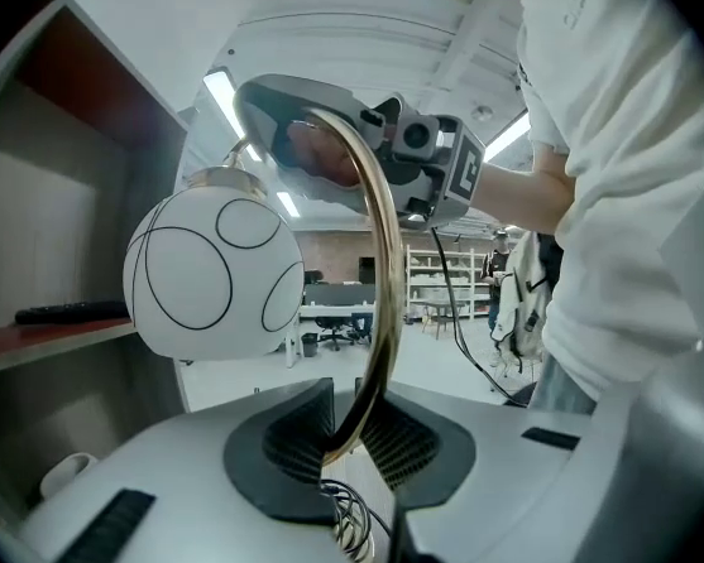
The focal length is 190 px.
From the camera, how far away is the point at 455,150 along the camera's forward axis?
11.6 cm

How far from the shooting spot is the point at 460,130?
10.7 cm

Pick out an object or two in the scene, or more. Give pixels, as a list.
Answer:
- curved brass stem [379,260]
- white globe [214,277]

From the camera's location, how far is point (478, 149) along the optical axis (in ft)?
0.40

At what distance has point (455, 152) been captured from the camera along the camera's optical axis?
116 mm

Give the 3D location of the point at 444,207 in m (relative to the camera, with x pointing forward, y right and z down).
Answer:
(0.143, 0.075, -0.060)

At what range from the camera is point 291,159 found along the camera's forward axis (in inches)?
4.45

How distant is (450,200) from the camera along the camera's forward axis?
0.458 ft

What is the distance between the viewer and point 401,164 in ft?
0.42

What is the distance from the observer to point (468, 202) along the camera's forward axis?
0.494 feet
